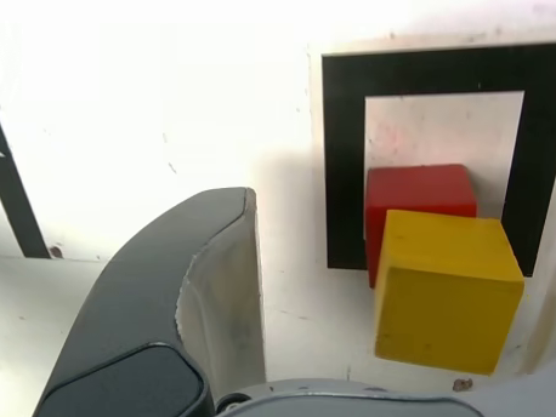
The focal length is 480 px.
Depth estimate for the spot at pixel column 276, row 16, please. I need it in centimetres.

I'd estimate 19.8 centimetres.

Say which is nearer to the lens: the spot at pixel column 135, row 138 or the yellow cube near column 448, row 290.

The yellow cube near column 448, row 290, it seems.

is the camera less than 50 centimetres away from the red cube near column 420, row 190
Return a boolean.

True

